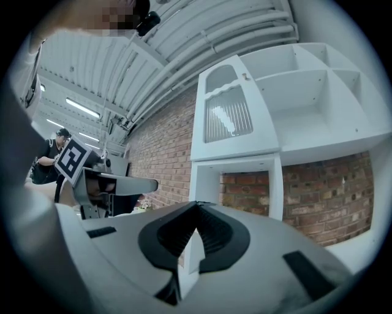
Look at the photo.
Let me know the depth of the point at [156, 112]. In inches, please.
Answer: around 69 inches
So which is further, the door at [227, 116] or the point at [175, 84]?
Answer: the point at [175, 84]
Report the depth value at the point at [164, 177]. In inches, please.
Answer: around 38 inches
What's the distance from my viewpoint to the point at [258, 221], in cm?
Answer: around 6 centimeters
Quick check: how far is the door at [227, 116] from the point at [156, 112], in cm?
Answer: around 188 centimeters
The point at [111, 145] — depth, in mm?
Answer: around 2159 millimeters
